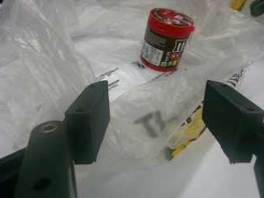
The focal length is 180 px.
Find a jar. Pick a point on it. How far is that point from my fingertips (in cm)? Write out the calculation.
Where the fingertips would meet: at (153, 91), depth ≈ 10.8 cm
Jar: at (167, 39), depth ≈ 24.2 cm
Forward = object depth - fingertip depth = 24.2 - 10.8 = 13.4 cm
Right of the fingertips ≈ 2.5 cm
Down from the fingertips ≈ -7.6 cm
Straight-line distance = √(forward² + right² + down²) = √(13.4² + 2.5² + (-7.6)²) = 15.6 cm
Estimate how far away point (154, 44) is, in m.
0.252
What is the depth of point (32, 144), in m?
0.065
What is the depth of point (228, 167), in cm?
18.7
